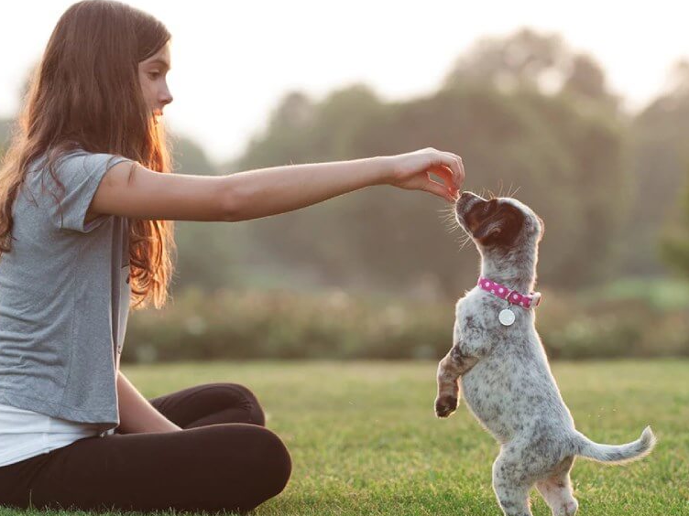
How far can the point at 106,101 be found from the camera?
339cm

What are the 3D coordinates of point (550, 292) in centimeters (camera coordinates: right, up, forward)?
(364, -61, 1917)

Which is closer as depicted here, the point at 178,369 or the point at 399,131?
the point at 178,369

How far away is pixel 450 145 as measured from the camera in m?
32.8

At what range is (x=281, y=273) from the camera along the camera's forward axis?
130ft

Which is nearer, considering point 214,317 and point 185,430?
point 185,430

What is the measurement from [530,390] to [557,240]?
95.7 feet

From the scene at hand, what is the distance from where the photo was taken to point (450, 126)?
33.1 metres

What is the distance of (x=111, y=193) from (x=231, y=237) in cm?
3229

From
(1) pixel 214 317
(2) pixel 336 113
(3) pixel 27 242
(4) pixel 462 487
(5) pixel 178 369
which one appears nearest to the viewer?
(3) pixel 27 242

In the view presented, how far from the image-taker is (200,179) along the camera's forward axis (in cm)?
316

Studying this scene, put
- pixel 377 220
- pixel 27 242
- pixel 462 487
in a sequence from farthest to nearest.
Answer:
1. pixel 377 220
2. pixel 462 487
3. pixel 27 242

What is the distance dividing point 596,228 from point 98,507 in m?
31.6

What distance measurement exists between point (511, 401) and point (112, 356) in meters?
1.27

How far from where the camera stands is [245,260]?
39.1 meters

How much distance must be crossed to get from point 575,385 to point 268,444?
608 centimetres

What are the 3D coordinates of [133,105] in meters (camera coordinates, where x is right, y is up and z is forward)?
(-0.69, 0.50, 3.44)

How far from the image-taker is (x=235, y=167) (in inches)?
1660

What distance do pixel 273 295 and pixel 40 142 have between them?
41.7 ft

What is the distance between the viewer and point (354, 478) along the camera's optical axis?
454 centimetres

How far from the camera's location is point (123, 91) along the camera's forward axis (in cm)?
342

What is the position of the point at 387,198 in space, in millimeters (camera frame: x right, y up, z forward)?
(1247, 1741, 31470)

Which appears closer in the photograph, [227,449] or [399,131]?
[227,449]
